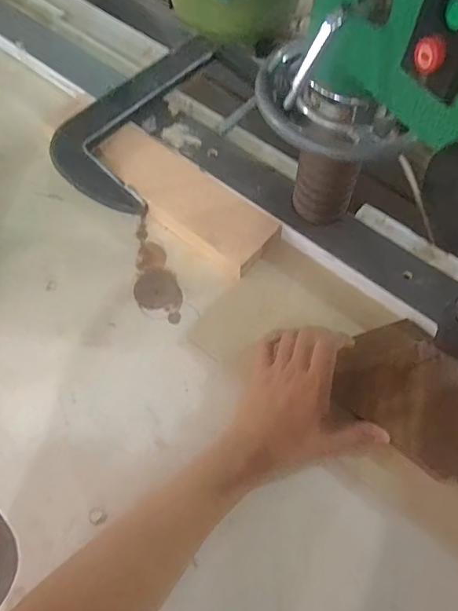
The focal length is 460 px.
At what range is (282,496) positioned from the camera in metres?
0.434

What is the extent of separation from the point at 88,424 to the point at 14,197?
335 mm

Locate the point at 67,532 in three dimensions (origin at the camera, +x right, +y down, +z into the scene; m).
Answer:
(-0.151, 0.212, 0.442)

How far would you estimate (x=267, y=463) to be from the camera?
0.426m

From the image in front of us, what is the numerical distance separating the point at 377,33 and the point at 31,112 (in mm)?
548

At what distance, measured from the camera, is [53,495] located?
454mm

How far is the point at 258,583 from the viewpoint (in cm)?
41.5

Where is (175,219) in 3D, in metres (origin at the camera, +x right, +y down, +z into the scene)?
(-0.068, -0.110, 0.577)

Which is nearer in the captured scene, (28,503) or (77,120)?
(28,503)

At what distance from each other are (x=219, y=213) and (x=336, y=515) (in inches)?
14.03

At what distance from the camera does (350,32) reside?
0.326 metres

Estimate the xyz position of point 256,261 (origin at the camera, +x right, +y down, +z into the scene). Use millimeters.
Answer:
(33, -53, 545)

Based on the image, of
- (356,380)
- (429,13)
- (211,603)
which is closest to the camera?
(429,13)

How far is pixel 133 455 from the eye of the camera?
474 mm

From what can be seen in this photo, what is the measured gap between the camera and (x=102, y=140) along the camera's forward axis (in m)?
0.599

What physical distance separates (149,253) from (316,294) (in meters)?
0.214

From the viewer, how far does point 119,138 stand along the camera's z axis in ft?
1.998

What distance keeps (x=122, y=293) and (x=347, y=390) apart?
281mm

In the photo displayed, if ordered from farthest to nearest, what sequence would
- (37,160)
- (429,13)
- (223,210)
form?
1. (37,160)
2. (223,210)
3. (429,13)

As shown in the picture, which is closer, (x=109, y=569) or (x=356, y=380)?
(x=109, y=569)

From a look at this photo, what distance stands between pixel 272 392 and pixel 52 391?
0.782ft

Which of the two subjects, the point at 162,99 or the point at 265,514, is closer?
the point at 265,514

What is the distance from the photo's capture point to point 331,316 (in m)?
0.519
